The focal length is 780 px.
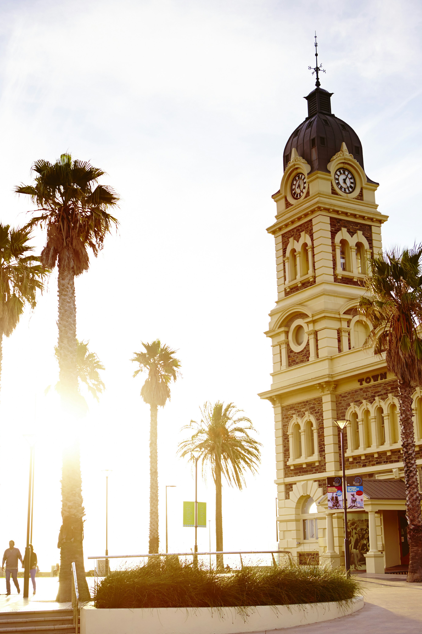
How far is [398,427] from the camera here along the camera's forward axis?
34.3 metres

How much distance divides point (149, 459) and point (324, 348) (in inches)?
448

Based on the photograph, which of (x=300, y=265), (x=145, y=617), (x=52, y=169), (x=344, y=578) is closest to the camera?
(x=145, y=617)

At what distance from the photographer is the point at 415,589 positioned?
79.0 feet

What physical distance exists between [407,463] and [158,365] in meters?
21.5

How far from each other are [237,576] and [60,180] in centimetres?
1287

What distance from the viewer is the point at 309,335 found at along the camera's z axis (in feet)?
134

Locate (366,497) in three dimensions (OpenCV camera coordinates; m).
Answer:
(6.43, 7.45, 32.36)

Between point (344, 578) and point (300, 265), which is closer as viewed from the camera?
point (344, 578)

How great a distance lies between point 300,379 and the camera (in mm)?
40284

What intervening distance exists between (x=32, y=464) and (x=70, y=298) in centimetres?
566

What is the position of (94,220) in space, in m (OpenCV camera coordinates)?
(-3.60, -2.97, 23.87)

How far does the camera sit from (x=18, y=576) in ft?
114

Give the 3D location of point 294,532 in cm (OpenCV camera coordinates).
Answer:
(427, 1101, 3998)

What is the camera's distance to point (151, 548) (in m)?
41.6

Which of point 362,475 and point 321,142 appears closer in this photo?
point 362,475

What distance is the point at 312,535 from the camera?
39.2 meters

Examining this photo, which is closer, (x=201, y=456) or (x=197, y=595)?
(x=197, y=595)

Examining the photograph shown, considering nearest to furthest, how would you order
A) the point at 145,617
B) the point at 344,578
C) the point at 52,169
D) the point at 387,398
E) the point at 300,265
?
1. the point at 145,617
2. the point at 344,578
3. the point at 52,169
4. the point at 387,398
5. the point at 300,265

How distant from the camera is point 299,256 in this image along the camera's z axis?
4378cm

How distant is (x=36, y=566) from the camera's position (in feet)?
91.6

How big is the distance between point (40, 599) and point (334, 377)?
20.7m

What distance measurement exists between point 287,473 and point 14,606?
24.6m
